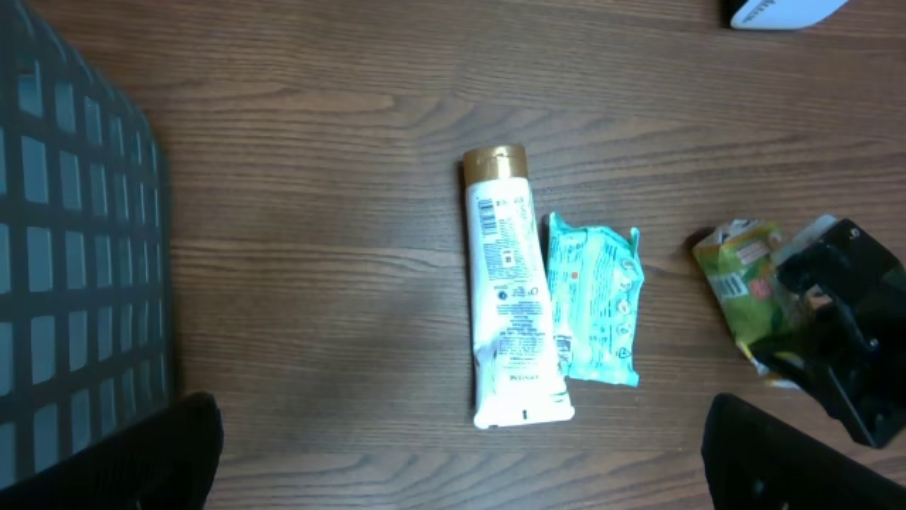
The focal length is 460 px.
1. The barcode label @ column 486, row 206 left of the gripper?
No.
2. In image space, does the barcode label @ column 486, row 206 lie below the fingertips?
No.
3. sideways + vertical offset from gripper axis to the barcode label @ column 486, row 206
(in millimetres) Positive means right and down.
(23, 41)
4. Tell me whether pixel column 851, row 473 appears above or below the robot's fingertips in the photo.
Below.
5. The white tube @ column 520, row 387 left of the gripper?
No.
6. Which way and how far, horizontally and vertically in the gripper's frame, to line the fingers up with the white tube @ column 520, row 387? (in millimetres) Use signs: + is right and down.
(49, 164)
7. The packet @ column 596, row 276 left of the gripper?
No.
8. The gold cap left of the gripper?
No.
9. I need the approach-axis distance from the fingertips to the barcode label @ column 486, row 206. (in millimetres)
243
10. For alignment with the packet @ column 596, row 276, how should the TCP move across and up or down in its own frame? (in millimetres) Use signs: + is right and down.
(110, 99)
